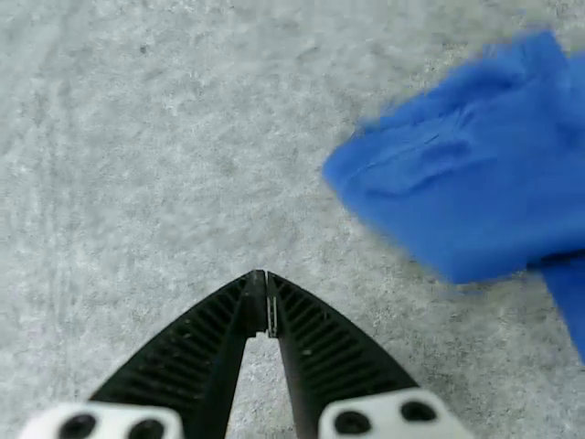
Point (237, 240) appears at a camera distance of 0.230 m.
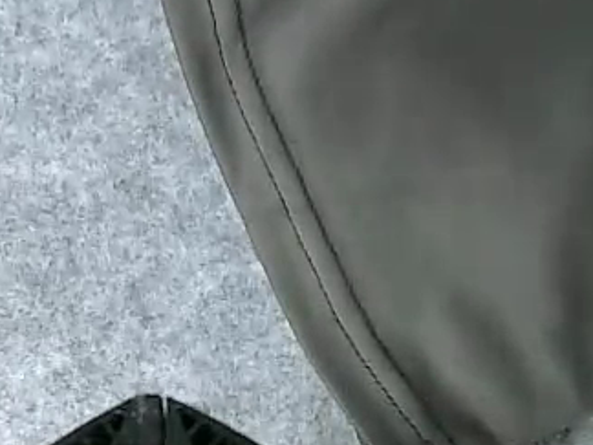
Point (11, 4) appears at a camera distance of 0.217 m.
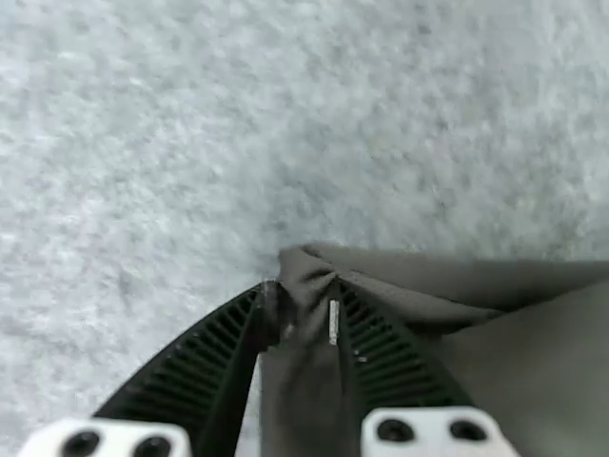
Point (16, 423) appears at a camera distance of 0.138 m.
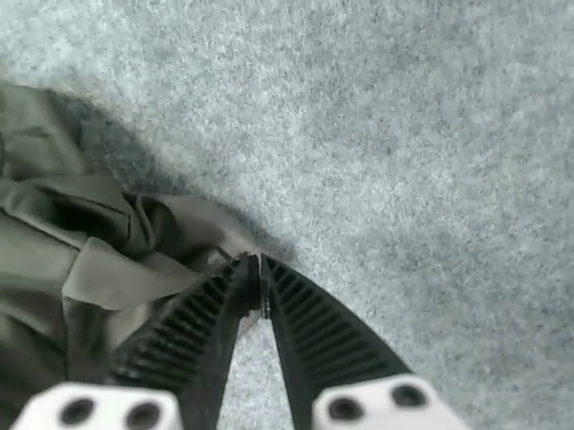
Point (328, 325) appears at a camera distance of 0.100 m.
